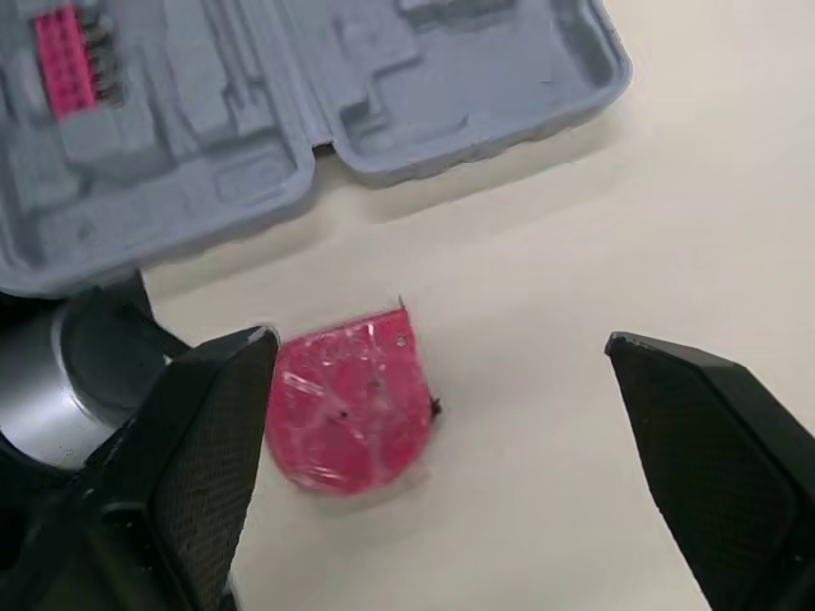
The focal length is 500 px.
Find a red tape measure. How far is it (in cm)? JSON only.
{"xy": [345, 407], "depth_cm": 16.6}
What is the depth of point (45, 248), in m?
0.180
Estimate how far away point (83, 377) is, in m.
0.183
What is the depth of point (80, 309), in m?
0.185
